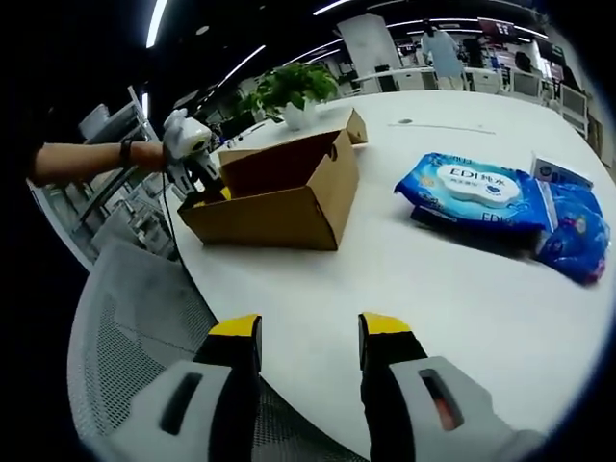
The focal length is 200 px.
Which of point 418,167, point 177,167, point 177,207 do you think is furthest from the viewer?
point 177,207

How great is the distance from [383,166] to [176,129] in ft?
1.131

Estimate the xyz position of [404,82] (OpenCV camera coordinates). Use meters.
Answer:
(1.416, -2.152, 2.187)

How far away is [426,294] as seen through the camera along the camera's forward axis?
152mm

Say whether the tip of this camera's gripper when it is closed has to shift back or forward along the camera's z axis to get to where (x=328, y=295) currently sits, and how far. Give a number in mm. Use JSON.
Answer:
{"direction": "forward", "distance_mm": 67}

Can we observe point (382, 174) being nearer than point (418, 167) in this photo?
No

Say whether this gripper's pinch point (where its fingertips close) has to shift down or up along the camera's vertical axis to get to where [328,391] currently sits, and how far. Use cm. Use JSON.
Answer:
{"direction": "down", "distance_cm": 7.6}

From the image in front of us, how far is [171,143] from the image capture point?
0.243 m

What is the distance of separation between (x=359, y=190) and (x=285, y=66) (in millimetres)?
600

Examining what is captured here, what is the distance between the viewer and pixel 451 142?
306 mm

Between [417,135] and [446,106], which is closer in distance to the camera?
[417,135]

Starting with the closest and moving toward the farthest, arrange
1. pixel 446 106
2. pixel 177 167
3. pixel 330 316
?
1. pixel 330 316
2. pixel 177 167
3. pixel 446 106

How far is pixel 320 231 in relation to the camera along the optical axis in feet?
0.717

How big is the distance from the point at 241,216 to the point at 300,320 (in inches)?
5.83

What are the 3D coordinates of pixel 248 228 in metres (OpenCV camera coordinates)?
(-0.081, 0.001, 0.267)

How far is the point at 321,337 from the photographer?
0.164 meters

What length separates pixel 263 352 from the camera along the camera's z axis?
0.555 ft

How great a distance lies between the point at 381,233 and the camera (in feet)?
0.739

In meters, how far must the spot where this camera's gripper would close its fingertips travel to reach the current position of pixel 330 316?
0.056

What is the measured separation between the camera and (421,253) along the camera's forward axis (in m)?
0.184

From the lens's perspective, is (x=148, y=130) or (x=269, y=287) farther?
(x=148, y=130)

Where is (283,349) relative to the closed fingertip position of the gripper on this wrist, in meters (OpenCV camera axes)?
(-0.035, 0.060, 0.038)

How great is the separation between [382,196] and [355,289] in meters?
0.144

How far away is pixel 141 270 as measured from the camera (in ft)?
0.795

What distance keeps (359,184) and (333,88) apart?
22.87 inches

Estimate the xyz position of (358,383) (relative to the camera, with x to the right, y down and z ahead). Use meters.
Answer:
(0.039, 0.121, 0.120)

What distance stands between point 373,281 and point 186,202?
30.0 centimetres
